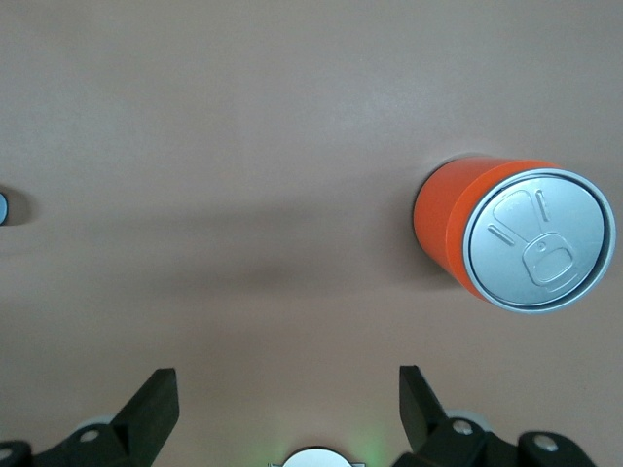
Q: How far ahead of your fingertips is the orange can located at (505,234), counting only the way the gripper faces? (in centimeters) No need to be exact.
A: Estimated 25 centimeters.
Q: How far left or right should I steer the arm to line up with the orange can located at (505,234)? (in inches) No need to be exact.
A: About 9 inches to the right, I think.
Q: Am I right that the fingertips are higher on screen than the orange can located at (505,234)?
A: No.
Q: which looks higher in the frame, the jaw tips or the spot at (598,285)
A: In the frame, the spot at (598,285) appears higher than the jaw tips.
